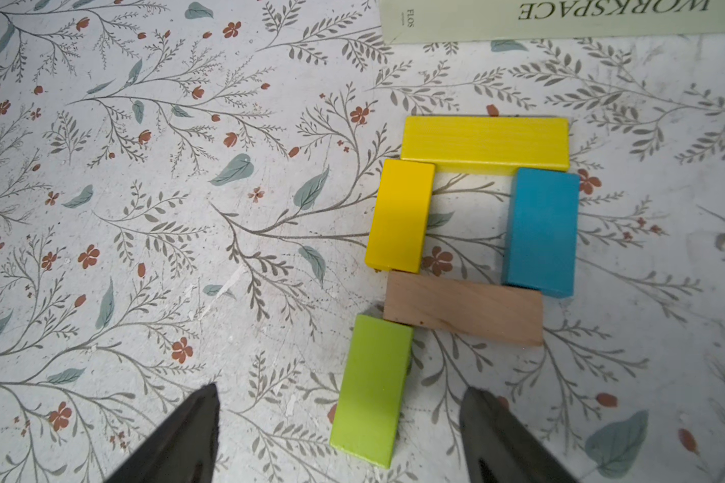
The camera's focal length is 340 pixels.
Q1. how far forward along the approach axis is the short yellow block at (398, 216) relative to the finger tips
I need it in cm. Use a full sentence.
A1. The fingertips would come level with the short yellow block at (398, 216) after a forward move of 11.1 centimetres.

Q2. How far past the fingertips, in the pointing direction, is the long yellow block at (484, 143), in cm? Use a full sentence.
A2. The fingertips would come level with the long yellow block at (484, 143) after a forward move of 13.2 centimetres.

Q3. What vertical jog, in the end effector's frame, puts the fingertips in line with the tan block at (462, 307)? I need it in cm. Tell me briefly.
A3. It's 2.9 centimetres down in the gripper's frame.

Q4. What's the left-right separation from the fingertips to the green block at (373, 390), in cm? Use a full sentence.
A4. Laterally, the green block at (373, 390) lies away from the gripper tips by 1.4 centimetres to the right.

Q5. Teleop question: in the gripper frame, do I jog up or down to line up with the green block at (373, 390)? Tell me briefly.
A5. Move the gripper down.

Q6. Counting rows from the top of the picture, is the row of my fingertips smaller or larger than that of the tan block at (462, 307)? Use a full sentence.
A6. The row number is larger for the fingertips.

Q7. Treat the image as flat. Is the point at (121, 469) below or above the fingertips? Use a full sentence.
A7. In the image, the point at (121, 469) is below the fingertips.

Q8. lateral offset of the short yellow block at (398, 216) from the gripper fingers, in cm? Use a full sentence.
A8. The horizontal offset in the image from the tool tip to the short yellow block at (398, 216) is 3.0 centimetres to the right.

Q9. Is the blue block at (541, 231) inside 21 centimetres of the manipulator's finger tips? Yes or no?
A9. Yes

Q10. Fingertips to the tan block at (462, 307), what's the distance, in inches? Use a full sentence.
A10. The Euclidean distance from the gripper fingertips to the tan block at (462, 307) is 3.9 inches.

